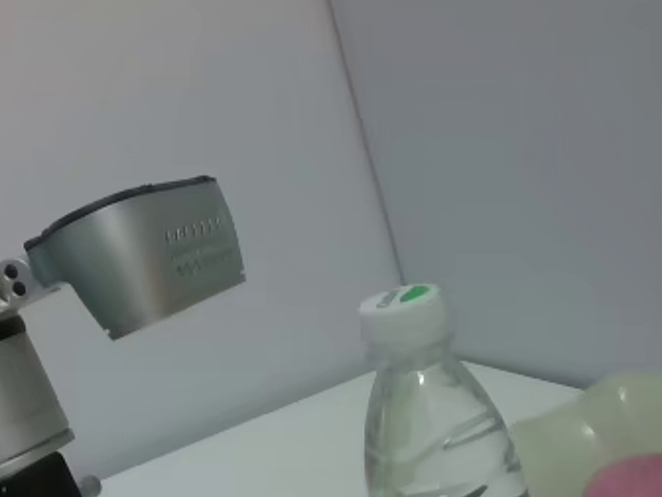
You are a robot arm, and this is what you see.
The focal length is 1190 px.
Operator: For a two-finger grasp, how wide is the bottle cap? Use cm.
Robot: 3.0 centimeters
